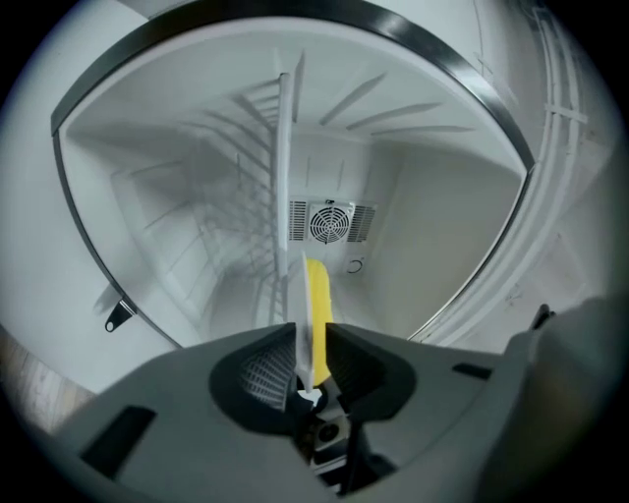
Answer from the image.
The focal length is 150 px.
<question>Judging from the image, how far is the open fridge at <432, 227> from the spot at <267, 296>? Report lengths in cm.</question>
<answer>35.9</answer>
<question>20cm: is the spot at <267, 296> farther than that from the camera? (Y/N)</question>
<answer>Y</answer>
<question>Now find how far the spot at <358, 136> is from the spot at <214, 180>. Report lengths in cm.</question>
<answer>25.2</answer>
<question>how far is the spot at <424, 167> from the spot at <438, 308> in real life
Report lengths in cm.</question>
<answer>22.9</answer>
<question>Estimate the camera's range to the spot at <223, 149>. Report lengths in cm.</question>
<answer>18.9</answer>
